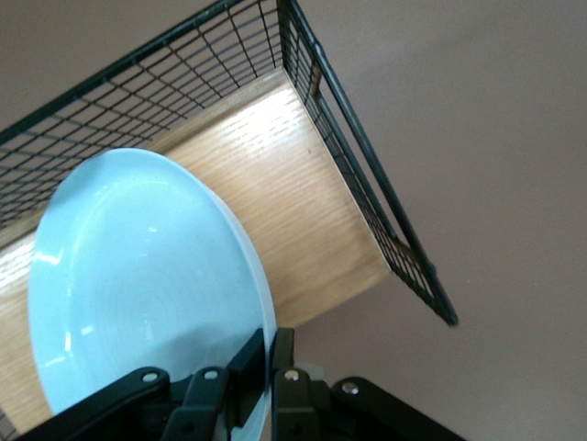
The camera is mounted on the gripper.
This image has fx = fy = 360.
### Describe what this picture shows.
A black gripper is at a pale blue plate in a dark wire basket with a wooden base, seen against a plain brownish surface.

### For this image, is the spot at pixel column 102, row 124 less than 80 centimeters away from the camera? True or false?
True.

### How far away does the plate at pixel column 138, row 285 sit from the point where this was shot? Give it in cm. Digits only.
19.5

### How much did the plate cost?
I can't tell the plate's price from the photo.

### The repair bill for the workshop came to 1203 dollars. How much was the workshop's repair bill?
The repair bill was 1203 dollars.

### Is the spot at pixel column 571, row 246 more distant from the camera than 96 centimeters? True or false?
False.

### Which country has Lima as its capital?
Lima is the capital of Peru.

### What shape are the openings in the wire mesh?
The openings are roughly square.

